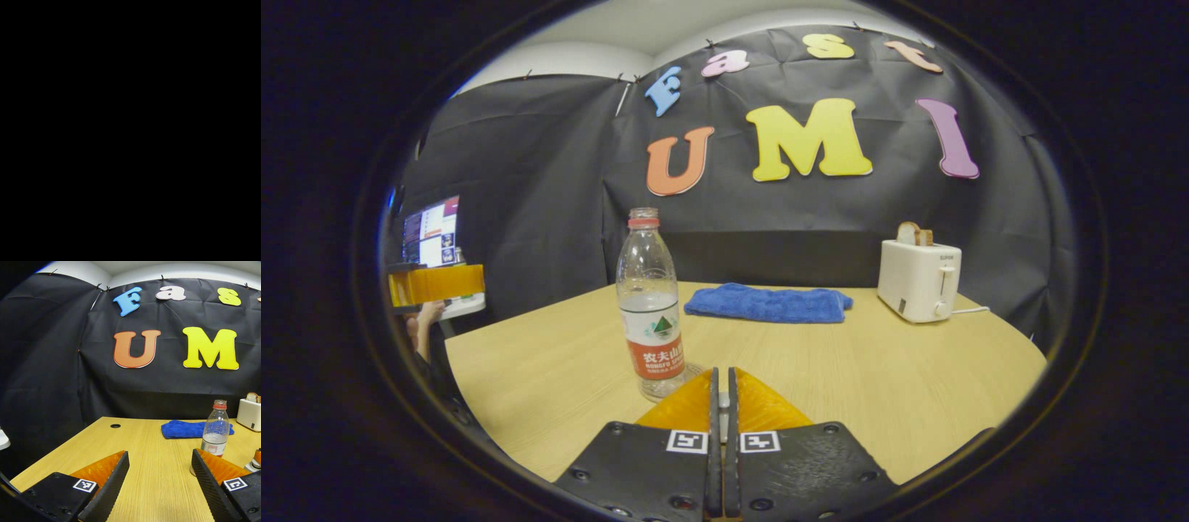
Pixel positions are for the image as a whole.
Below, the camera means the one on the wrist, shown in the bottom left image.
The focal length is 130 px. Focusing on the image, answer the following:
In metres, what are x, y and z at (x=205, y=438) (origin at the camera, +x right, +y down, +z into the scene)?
(0.160, 0.116, 0.236)

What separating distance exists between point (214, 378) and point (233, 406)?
0.238 metres

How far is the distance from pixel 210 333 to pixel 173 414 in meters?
0.606

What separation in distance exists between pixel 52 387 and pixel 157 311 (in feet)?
2.743

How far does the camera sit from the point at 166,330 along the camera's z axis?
69.1 centimetres

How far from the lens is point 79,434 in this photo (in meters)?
0.508

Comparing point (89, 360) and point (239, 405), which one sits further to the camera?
point (89, 360)

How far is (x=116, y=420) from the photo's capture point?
715mm

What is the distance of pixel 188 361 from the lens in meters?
0.655

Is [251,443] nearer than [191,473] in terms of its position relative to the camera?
No

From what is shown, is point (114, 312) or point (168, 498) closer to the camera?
point (168, 498)

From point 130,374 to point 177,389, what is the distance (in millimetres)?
281

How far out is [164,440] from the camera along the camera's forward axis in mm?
456

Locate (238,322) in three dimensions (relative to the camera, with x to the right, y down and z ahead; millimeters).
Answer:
(689, -573, 553)

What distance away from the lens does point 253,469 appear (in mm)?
126

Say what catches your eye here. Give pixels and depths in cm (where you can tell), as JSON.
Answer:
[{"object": "wooden table", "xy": [155, 494], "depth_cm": 18.4}, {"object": "white toaster", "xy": [254, 415], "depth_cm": 41.3}, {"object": "white teapot", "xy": [252, 466], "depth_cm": 13.1}, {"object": "folded blue cloth", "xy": [187, 429], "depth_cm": 49.2}, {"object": "round coaster", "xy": [192, 472]}, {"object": "clear water bottle", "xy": [215, 429]}]

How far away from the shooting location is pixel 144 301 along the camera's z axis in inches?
29.35

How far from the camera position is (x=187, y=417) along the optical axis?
0.680 meters
